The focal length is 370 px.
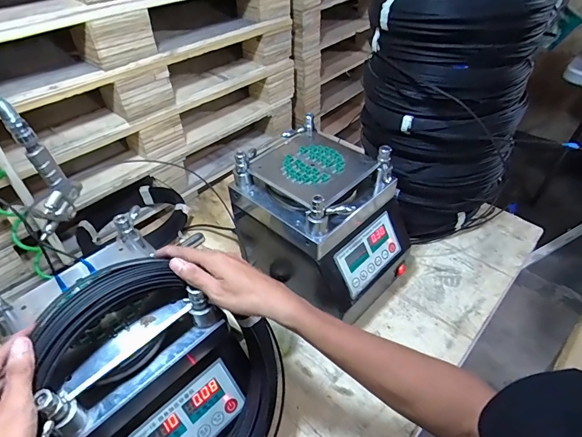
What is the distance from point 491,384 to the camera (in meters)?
1.48

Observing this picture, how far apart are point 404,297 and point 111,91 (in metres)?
0.81

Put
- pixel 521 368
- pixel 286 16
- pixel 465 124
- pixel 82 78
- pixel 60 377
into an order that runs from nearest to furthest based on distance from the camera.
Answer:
pixel 60 377
pixel 465 124
pixel 82 78
pixel 286 16
pixel 521 368

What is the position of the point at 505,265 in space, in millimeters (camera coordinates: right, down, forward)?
(486, 108, 830)

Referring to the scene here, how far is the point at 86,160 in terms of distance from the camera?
0.88m

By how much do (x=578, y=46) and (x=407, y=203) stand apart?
206.3cm

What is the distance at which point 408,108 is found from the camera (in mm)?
699

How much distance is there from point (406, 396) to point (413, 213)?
529mm

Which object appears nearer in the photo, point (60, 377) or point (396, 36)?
point (60, 377)

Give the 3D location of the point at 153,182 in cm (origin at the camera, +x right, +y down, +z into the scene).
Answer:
(-37.2, -9.7, 100.9)

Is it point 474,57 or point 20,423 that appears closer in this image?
point 20,423

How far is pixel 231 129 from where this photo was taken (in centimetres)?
116.5

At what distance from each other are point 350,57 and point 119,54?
97.0 cm

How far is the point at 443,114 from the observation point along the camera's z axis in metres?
0.66

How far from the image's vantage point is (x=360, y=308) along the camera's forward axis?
754 millimetres

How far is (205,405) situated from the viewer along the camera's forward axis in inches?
18.83

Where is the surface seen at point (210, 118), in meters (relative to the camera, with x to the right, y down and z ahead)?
(-0.268, -0.331, 1.250)

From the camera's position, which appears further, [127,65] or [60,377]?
[127,65]

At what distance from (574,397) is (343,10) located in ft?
5.32

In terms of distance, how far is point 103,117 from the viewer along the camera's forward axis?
0.91 meters

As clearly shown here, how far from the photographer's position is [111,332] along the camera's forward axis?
42.0cm

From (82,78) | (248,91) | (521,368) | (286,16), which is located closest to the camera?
(82,78)

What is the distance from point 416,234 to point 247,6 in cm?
78.2
